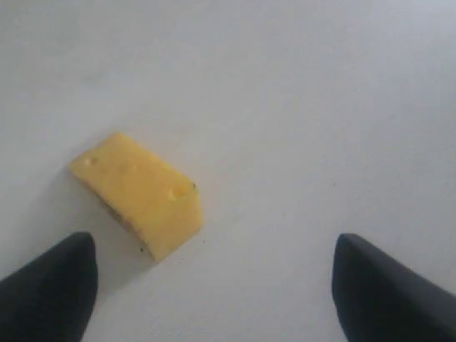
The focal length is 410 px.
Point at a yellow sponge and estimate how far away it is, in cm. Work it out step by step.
Location: (139, 195)
Opposite edges: (116, 213), (168, 164)
Size in pixels = sqrt((168 - 116)^2 + (213 - 164)^2) = 71 px
Real size: about 3.2 cm
Distance = focal length * real size / size in pixels = 410 * 3.2 / 71 = 18.5 cm
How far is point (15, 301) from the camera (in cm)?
8.1
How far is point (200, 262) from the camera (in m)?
0.220
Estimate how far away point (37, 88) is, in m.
0.229
